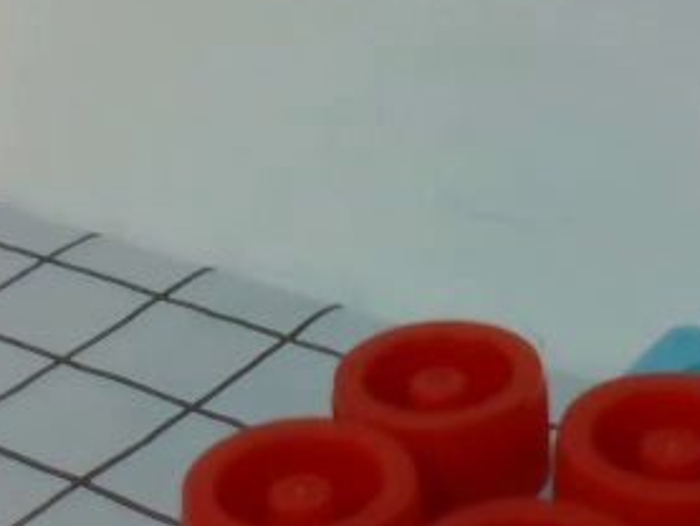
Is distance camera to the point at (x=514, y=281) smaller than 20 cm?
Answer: no
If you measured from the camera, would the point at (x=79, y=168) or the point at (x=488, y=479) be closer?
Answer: The point at (x=488, y=479), by the look of it.
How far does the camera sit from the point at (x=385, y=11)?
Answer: Roughly 35.5 cm.
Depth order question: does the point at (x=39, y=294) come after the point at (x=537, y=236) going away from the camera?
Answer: yes
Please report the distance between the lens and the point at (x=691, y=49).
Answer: The depth is 31.4 cm.
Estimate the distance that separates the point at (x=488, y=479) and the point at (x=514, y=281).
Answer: Straight line: 17.9 cm.
